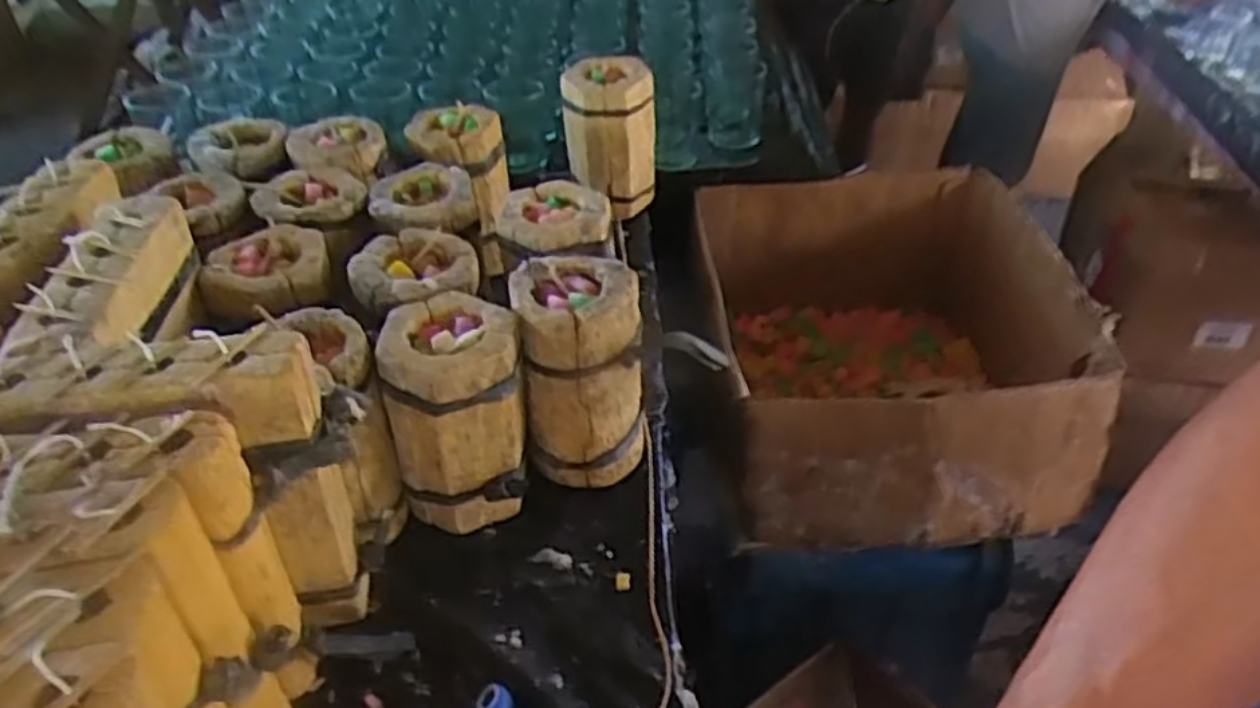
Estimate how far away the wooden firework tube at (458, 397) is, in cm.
63.2
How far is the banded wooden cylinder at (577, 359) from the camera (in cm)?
66.2
